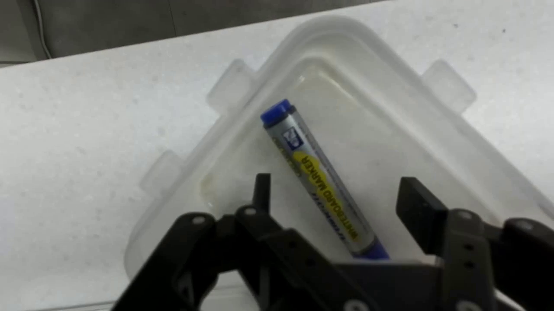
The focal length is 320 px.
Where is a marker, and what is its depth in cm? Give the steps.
Pixel: (322, 181)
Endpoints: (310, 195), (339, 177)
Size in the image = √((339 - 310)² + (195 - 177)²) = 34 px
Real size ≈ 1.8 cm
Depth = focal length · real size / size in the image = 320 · 1.8 / 34 = 16.9 cm
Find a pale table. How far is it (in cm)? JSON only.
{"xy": [78, 129], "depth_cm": 18.2}
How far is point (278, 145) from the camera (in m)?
0.159
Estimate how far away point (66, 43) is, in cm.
104.0
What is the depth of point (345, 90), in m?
0.171
